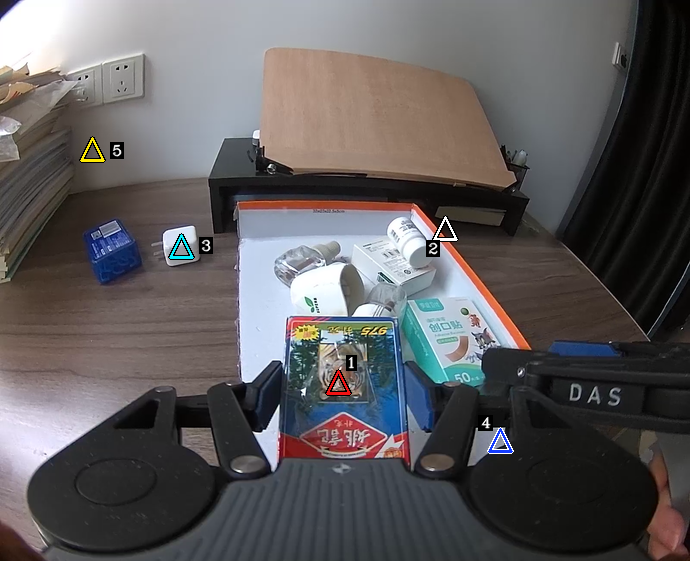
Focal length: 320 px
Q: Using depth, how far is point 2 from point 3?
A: 0.370 m
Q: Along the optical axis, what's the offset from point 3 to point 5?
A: 0.101 m
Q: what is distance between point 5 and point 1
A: 0.625 m
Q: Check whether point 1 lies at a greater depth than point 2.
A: no
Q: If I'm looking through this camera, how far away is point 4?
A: 0.216 m
